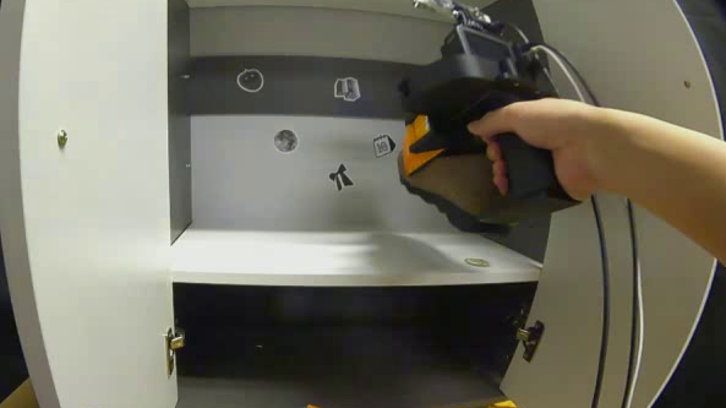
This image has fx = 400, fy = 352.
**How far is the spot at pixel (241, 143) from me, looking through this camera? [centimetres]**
62.2 centimetres

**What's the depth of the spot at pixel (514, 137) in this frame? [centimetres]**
28.0 centimetres

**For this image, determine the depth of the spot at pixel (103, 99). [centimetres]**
18.8 centimetres

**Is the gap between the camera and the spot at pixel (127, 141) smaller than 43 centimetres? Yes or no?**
yes

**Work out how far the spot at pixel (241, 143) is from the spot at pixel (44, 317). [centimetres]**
53.5 centimetres

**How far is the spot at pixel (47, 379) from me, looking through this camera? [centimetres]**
11.8 centimetres

